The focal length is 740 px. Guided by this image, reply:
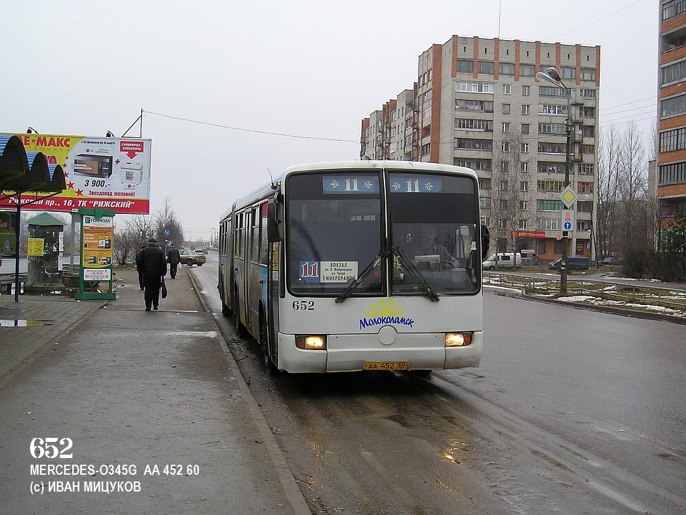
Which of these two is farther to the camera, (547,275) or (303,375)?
(547,275)

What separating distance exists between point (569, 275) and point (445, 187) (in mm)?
44376

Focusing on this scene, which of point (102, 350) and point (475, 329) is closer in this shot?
point (475, 329)

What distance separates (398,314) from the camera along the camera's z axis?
865 centimetres

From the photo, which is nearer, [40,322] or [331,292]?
[331,292]

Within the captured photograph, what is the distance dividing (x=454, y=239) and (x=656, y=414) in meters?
2.99

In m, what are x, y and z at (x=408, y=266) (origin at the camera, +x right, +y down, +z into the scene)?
(0.78, 0.11, 8.75)

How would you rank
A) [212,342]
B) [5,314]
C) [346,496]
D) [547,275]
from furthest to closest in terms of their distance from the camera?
[547,275] → [5,314] → [212,342] → [346,496]

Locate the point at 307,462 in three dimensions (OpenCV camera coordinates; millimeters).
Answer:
(-295, 1715, 6195)

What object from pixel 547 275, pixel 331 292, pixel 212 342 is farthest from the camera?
pixel 547 275

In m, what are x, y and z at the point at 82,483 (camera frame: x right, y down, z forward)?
(-1.80, 1.56, 5.11)

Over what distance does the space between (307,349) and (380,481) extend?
9.95 ft

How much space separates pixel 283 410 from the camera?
8.30m

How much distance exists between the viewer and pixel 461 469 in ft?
19.6

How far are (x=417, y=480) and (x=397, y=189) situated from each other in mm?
4153

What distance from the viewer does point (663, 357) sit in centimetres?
1289

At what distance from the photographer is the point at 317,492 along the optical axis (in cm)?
539

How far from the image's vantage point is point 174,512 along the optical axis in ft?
15.1

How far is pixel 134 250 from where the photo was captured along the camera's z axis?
5312 cm

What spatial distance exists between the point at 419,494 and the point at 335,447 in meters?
1.49

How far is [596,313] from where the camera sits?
23578 millimetres

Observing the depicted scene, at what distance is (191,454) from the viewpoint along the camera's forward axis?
234 inches

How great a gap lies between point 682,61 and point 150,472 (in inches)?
2529
